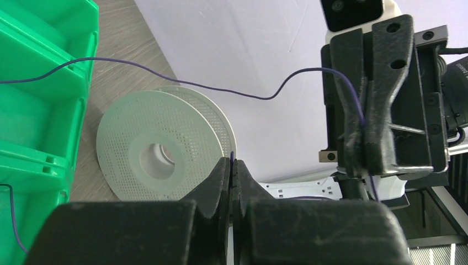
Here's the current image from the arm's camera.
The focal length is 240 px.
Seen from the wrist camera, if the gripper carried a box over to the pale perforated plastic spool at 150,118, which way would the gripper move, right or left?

Left.

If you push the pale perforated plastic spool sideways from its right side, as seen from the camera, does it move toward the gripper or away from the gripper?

Away from the gripper.

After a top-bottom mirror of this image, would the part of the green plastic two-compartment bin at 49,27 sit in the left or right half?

Left.

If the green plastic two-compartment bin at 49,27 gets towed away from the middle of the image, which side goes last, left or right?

Right.

